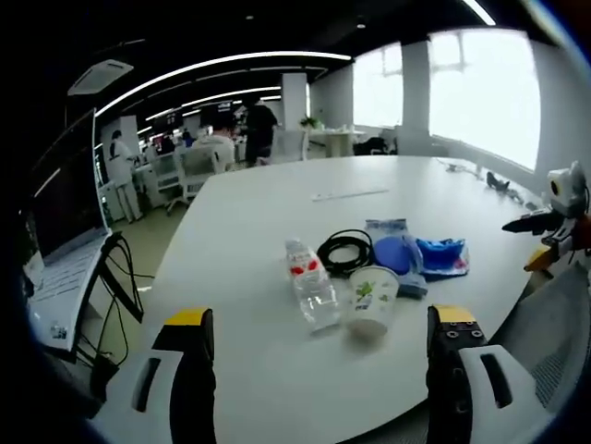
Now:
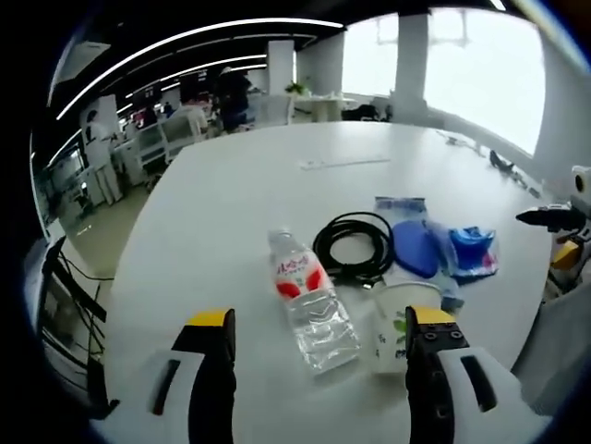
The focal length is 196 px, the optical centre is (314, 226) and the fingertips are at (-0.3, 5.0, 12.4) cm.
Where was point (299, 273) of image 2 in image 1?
[304, 262]
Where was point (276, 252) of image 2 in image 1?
[290, 252]
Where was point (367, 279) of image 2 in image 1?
[351, 272]
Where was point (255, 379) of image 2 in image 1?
[266, 339]
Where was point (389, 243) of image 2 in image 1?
[371, 251]
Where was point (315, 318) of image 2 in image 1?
[315, 294]
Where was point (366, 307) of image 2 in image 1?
[348, 292]
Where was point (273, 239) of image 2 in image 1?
[288, 246]
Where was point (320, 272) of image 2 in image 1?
[318, 262]
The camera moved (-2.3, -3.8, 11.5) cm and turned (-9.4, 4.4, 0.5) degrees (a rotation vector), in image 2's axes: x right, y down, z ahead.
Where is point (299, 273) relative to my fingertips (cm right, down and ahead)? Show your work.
In image 1: (304, 262)
Lens distortion: small
Corrected for the turn = (304, 262) rotated by (9.4, -4.4, -0.5) degrees = (289, 230)
Shift in y = 230 - 273 = -43 px
Pixels from centre = 230 - 226 = 4 px
Depth = (focal length · move down - pixels from centre · move ahead) / shift = (196 · (-3.8) - 4 · 11.5) / (-43) = (-744.8 - 46) / (-43) = -790.8 / (-43) = 18.4 cm
Right of the camera = (x - centre x) · depth / focal length = (299 - 314) · 18.4 / 196 = -1.4 cm
Down from the camera = (y - centre y) · depth / focal length = (273 - 226) · 18.4 / 196 = 4.4 cm
Offset = (right, down, depth) - fingertips = (-1.4, 4.4, 18.4) - (-0.3, 5.0, 12.4) = (-1.1, -0.6, 6.0) cm
Between the fingers? no
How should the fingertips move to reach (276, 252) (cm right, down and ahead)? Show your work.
In image 1: (290, 252)
Lens distortion: small
Corrected for the turn = (290, 252) rotated by (9.4, -4.4, -0.5) degrees = (275, 220)
Shift in y = 220 - 252 = -32 px
Pixels from centre = 220 - 226 = -6 px
Depth = (focal length · move down - pixels from centre · move ahead) / shift = (196 · (-3.8) - (-6) · 11.5) / (-32) = (-744.8 - (-69)) / (-32) = -675.8 / (-32) = 21.1 cm
Right of the camera = (x - centre x) · depth / focal length = (276 - 314) · 21.1 / 196 = -4.1 cm
Down from the camera = (y - centre y) · depth / focal length = (252 - 226) · 21.1 / 196 = 2.8 cm
Offset = (right, down, depth) - fingertips = (-4.1, 2.8, 21.1) - (-0.3, 5.0, 12.4) = (-3.8, -2.2, 8.7) cm
Between the fingers? no
